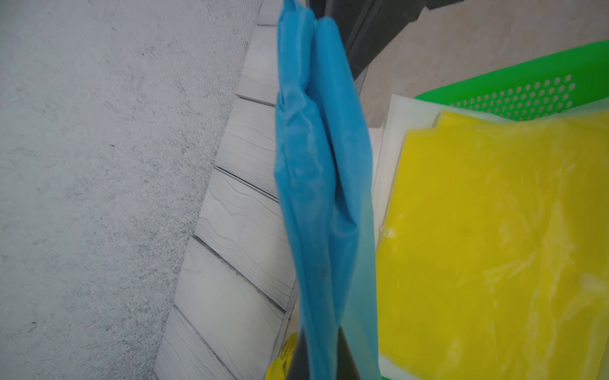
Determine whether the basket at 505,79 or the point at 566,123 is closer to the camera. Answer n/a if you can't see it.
the point at 566,123

